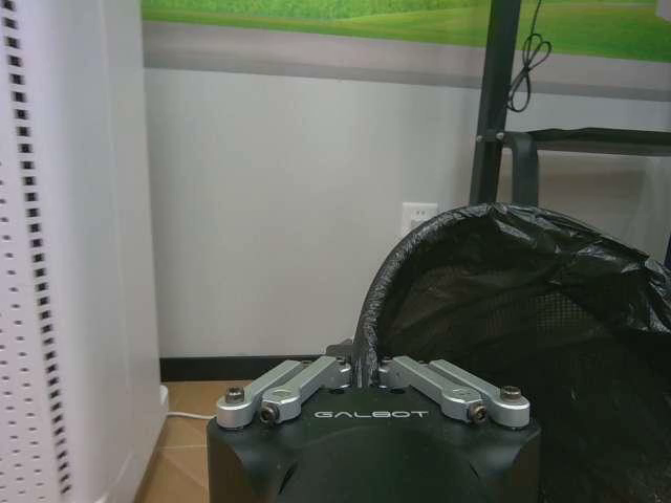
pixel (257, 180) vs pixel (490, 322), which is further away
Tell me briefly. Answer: Pixel (257, 180), by depth.
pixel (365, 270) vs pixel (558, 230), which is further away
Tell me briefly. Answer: Pixel (365, 270), by depth.
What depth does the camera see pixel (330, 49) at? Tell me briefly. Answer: About 85.3 cm.
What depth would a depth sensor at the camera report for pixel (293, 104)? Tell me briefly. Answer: The camera is 86.9 cm from pixel (293, 104).
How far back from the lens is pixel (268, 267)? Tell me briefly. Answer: Approximately 94.4 cm.
